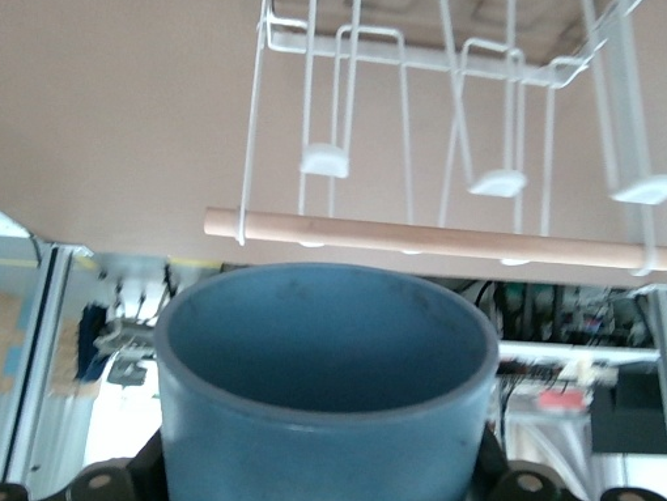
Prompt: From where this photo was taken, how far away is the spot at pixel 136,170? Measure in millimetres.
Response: Relative to the camera, the spot at pixel 136,170 sits at a depth of 600 millimetres.

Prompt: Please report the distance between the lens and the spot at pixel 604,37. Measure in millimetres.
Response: The spot at pixel 604,37 sits 328 millimetres from the camera.

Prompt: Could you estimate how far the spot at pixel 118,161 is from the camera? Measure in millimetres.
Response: The scene depth at the spot at pixel 118,161 is 581 millimetres.

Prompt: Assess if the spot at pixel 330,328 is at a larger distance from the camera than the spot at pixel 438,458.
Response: Yes

